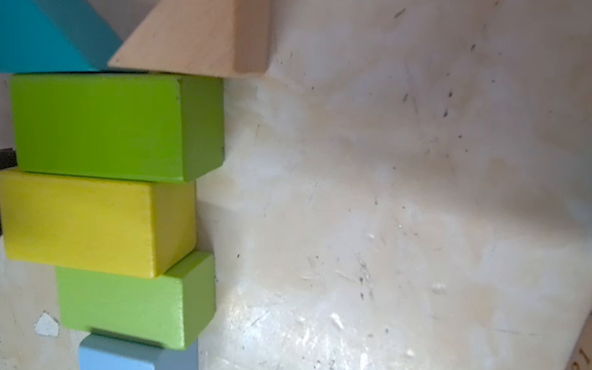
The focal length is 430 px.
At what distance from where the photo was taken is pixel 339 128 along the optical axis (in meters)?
0.14

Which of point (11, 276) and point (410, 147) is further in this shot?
point (11, 276)

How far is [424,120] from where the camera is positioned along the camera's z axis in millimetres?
136

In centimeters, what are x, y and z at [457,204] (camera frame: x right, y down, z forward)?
(5.1, 0.6, 13.8)

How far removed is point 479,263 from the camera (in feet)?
0.46

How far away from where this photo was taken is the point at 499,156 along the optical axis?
0.13 m

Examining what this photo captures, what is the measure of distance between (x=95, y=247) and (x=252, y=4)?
87 millimetres

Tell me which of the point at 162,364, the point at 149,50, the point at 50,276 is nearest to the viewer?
the point at 149,50

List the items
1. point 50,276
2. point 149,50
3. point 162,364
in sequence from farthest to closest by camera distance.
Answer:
1. point 50,276
2. point 162,364
3. point 149,50

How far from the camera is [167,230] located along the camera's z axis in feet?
0.47

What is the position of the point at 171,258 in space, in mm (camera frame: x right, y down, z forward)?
(-42, 23, 146)

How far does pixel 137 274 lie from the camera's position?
0.454 ft

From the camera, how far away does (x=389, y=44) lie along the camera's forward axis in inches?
5.28

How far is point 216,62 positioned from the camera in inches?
4.69

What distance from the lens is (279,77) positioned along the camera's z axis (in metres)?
0.14

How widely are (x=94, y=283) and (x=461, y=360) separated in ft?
0.42

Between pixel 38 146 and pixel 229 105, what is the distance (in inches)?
2.46

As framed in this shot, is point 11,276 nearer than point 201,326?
No

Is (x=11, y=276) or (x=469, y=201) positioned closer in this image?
(x=469, y=201)

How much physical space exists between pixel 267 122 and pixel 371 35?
4.3cm

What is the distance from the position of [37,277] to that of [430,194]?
0.17 m

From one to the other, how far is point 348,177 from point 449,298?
0.05 metres

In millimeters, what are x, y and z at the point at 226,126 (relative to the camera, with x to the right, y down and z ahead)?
(-25, -19, 153)
